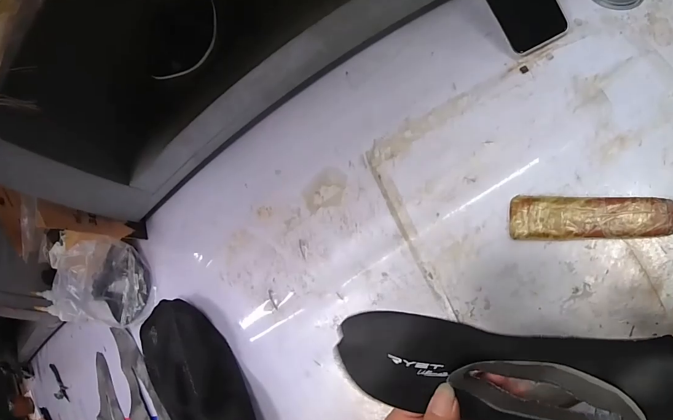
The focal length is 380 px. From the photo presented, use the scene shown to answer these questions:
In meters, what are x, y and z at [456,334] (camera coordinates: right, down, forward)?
(0.068, 0.076, 0.212)

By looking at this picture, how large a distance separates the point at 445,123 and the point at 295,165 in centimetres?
18.8

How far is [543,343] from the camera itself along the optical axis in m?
0.199

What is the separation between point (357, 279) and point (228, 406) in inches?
8.95

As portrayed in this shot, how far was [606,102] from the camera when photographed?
11.60 inches

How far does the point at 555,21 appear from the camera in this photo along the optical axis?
31.5 centimetres

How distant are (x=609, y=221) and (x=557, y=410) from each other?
0.561 ft

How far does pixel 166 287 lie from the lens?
55.5 centimetres

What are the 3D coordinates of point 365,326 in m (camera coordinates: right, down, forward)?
(0.015, 0.072, 0.229)

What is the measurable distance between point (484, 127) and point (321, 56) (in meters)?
0.207

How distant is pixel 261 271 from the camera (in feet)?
1.518

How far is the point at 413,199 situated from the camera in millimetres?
382

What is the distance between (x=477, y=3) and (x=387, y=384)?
41.5 centimetres

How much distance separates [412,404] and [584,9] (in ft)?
1.439

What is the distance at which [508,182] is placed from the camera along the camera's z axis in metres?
0.334

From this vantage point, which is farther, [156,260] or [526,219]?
[156,260]

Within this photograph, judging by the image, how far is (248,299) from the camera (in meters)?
0.468

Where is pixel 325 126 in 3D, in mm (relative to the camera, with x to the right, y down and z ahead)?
(-15, -99, 452)

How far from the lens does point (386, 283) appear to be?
0.380 m
